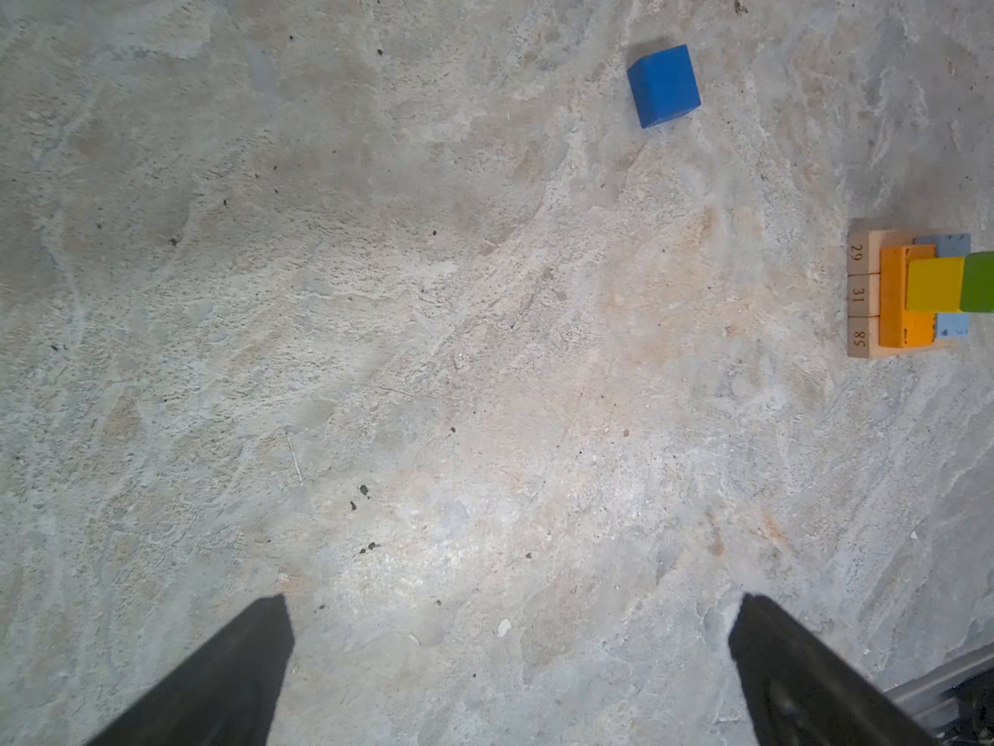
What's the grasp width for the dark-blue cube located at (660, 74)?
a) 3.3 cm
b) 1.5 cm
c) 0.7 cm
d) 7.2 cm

a)

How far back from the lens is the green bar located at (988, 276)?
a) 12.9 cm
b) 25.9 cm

b)

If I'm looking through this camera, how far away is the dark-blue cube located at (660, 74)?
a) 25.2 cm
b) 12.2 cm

a)

